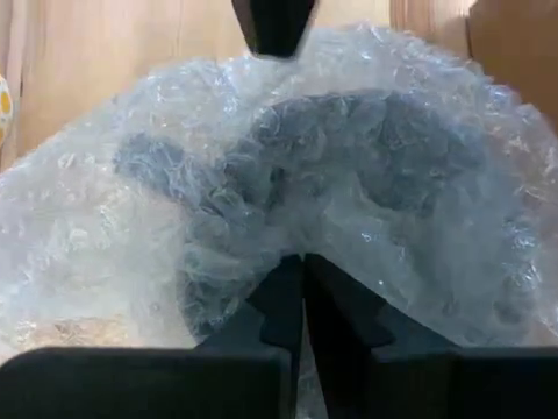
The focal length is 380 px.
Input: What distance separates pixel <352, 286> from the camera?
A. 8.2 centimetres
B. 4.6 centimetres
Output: A
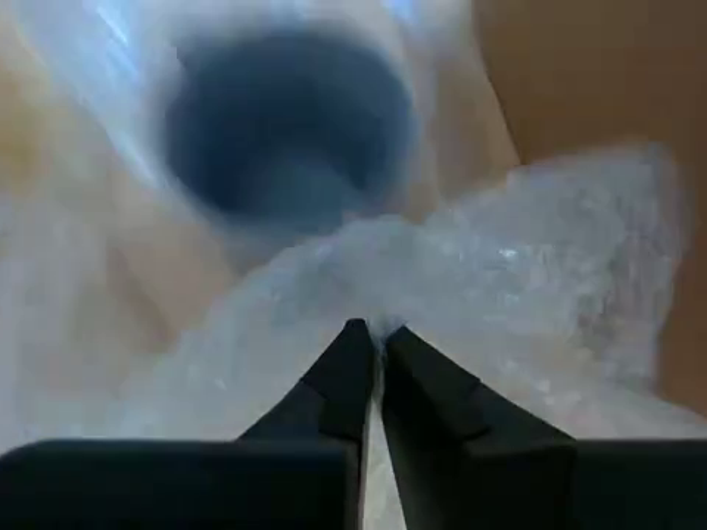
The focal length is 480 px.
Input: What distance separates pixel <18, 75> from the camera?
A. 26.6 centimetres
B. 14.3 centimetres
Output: A
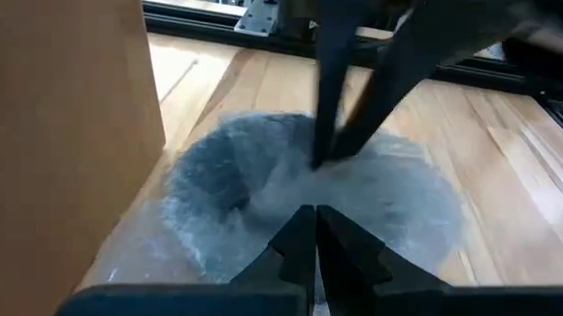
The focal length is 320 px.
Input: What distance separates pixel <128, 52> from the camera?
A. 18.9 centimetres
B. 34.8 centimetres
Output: A
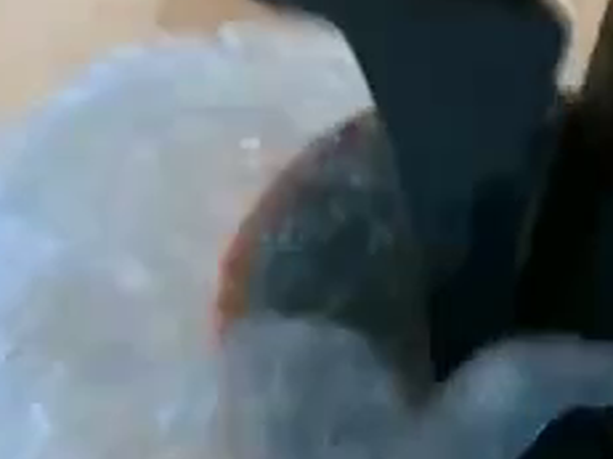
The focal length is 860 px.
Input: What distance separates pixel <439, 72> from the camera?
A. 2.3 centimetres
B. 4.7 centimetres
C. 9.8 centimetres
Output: C
